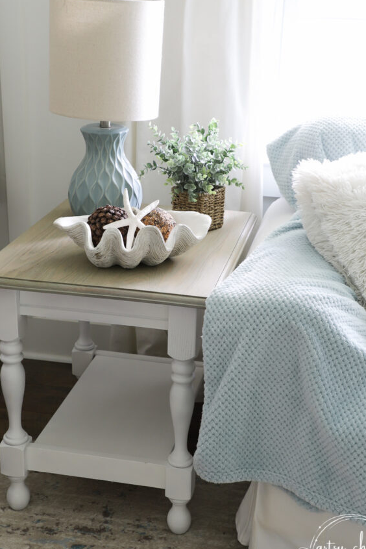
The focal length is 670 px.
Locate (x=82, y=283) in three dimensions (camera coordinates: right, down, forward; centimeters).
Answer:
(-21, 2, 139)

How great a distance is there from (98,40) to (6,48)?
0.67 meters

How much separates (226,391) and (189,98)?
998 millimetres

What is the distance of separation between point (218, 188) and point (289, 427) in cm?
68

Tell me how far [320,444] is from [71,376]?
1152mm

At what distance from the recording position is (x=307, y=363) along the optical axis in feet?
4.00

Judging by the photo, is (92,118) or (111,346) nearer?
(92,118)

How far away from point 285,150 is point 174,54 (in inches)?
18.5

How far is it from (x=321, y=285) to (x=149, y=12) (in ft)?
2.41

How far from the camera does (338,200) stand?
1.42 metres

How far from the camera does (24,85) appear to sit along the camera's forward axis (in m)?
2.08

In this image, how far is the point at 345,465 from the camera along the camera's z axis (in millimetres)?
1218

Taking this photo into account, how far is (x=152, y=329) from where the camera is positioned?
7.11ft

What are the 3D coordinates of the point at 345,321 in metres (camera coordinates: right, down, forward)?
(0.30, 0.09, 1.26)

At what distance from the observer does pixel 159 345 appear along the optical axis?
2.19m

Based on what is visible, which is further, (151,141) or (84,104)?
(151,141)

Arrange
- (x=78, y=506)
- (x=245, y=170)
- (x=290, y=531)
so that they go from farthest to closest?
(x=245, y=170) > (x=78, y=506) > (x=290, y=531)

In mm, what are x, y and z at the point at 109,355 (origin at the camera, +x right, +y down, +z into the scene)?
(-216, 241, 1995)

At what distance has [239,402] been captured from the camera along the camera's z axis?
51.0 inches

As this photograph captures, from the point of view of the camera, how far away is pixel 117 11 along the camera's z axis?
1474mm

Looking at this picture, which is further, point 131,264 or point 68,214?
point 68,214

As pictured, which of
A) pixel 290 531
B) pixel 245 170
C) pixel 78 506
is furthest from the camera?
pixel 245 170

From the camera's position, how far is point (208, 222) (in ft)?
5.11
